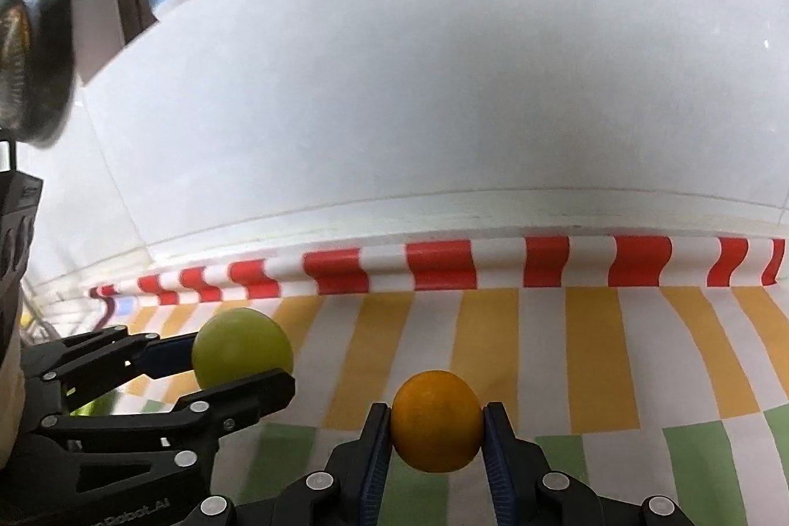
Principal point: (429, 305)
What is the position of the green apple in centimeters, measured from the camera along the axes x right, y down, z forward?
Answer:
(-8.1, 1.1, 13.4)
